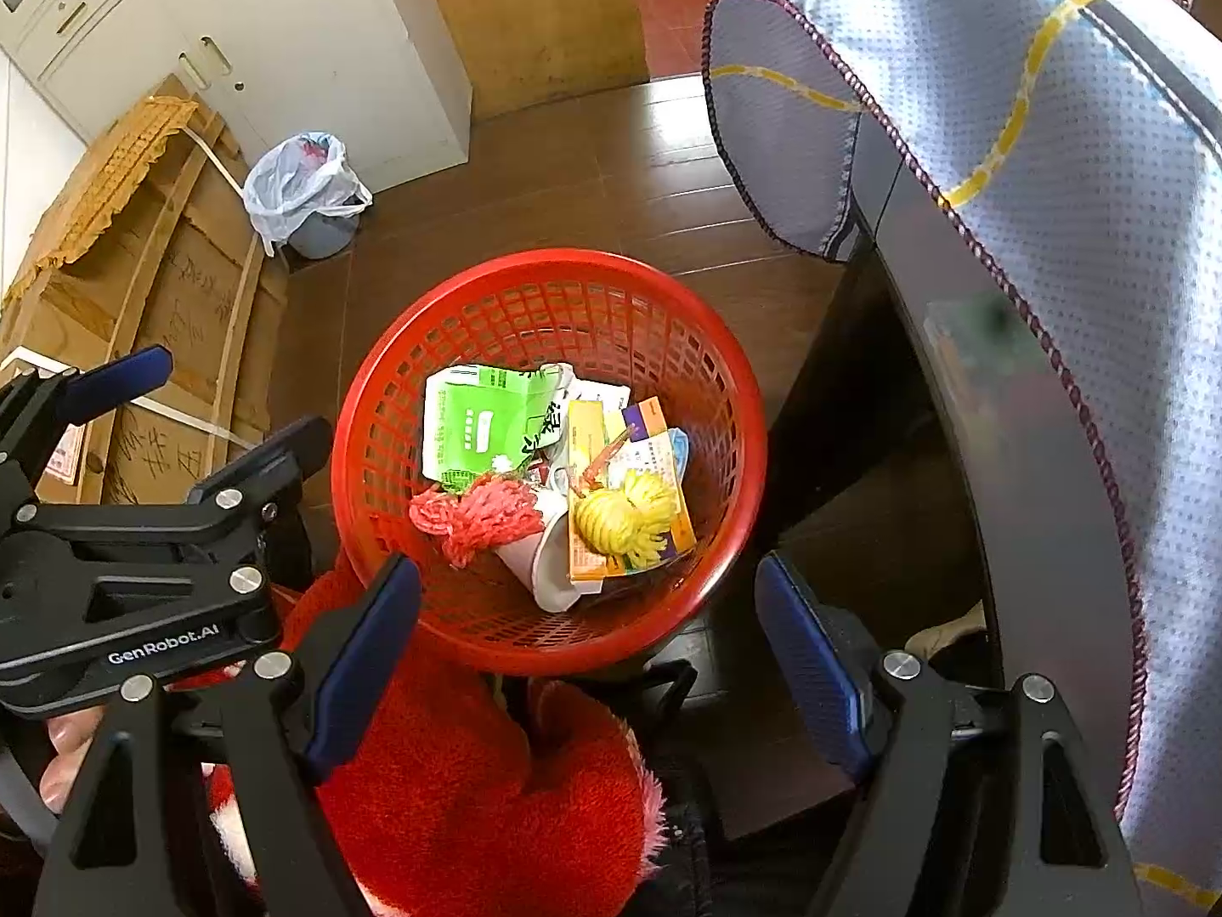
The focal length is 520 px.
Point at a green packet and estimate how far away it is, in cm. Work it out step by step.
Position in the image: (486, 416)
Edges: (423, 428), (561, 427)
Size in the image = √((561 - 423)² + (428 - 427)²) = 138 px
True size ≈ 8.0 cm
Distance from the camera = focal length · true size / size in the image = 520 · 8.0 / 138 = 30.1 cm
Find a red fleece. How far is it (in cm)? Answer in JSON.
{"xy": [477, 834], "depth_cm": 15.5}
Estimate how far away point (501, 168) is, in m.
1.13
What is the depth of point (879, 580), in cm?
68.1
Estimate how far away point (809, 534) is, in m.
0.73
